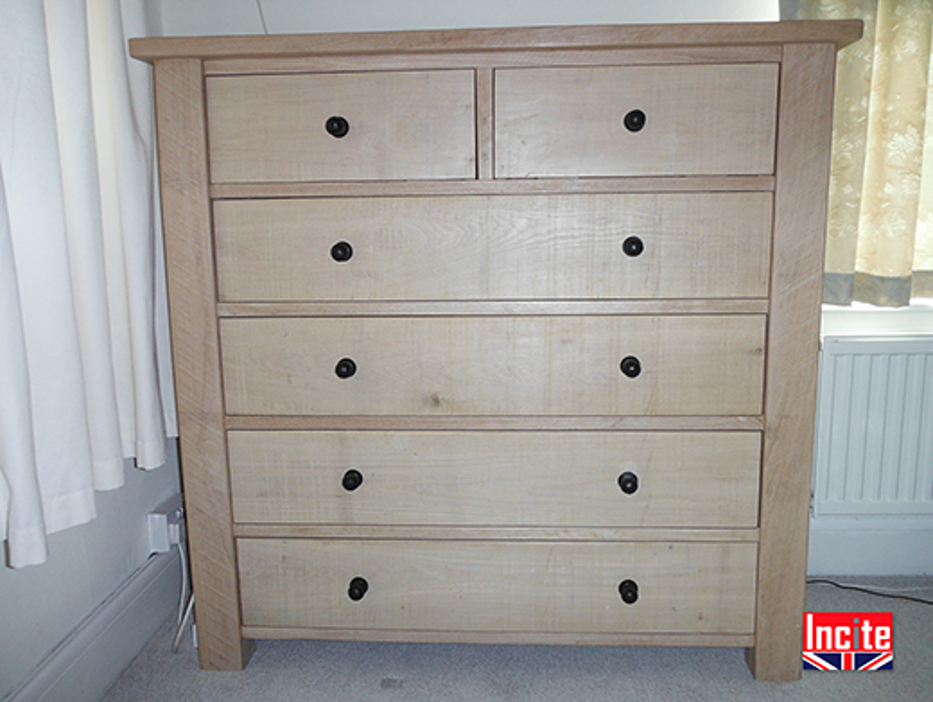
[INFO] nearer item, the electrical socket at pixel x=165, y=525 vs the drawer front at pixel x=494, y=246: the drawer front
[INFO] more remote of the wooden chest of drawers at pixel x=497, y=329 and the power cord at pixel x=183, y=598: the power cord
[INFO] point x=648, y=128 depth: 1.42 m
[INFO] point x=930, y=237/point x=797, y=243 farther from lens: point x=930, y=237
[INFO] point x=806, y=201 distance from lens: 1.42 m
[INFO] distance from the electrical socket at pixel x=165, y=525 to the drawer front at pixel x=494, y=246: 0.78 m
